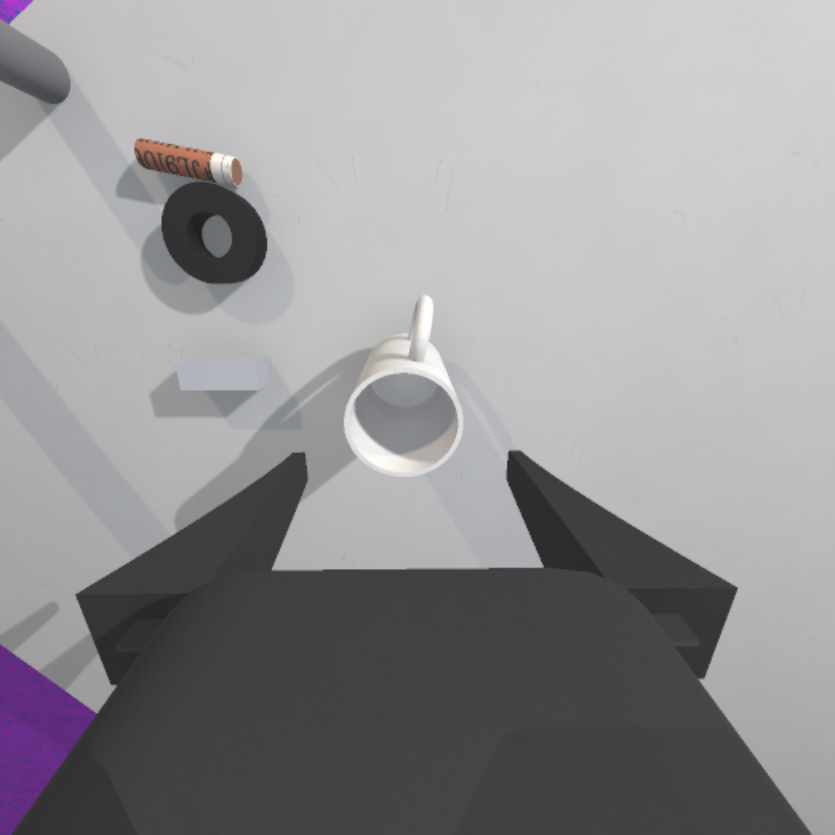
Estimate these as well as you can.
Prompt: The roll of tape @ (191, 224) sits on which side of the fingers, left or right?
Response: Left.

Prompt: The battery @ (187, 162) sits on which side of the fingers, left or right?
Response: Left.

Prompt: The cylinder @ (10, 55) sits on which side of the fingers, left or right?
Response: Left.

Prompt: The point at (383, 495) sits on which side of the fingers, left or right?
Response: Left.

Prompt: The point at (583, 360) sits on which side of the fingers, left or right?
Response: Right.

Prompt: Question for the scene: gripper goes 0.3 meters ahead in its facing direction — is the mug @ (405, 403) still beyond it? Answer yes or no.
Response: No.

